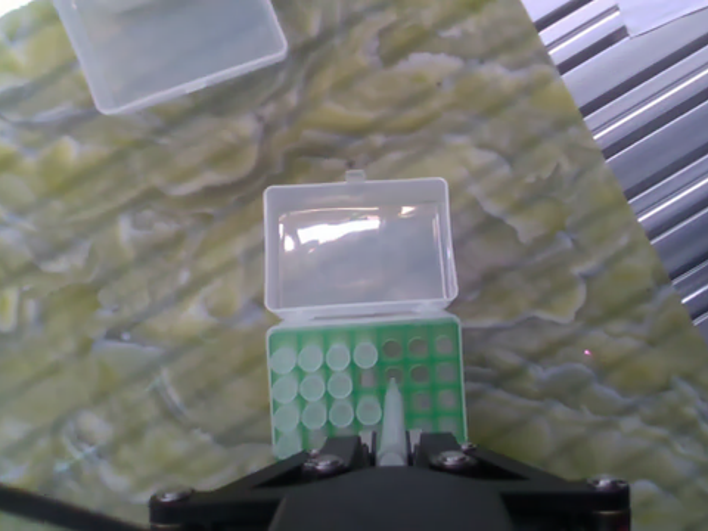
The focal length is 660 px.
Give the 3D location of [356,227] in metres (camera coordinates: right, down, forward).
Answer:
(0.002, -0.031, 0.556)

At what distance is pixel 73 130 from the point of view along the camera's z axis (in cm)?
55.4

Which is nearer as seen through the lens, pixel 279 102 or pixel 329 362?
pixel 329 362

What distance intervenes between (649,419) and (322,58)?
41.3cm

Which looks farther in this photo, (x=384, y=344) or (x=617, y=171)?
(x=617, y=171)

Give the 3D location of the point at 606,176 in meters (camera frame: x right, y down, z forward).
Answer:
(0.214, -0.076, 0.551)

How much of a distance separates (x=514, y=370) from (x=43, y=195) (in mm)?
412

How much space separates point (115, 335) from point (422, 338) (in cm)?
27.5

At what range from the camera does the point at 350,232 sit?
55.6cm

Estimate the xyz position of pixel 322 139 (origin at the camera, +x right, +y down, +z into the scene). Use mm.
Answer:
(-26, -104, 552)

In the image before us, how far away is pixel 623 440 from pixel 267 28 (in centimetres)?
45.5

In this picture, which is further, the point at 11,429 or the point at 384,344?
the point at 11,429

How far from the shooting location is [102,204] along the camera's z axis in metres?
0.557

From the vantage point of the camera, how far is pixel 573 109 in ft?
1.796

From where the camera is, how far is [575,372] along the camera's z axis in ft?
1.840

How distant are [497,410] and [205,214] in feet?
0.968

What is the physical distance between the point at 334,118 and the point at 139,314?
227 mm

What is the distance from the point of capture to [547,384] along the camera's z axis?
1.843 ft

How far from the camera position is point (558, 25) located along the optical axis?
54.5 cm

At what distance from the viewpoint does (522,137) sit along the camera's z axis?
21.62 inches

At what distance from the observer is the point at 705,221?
1.822 feet
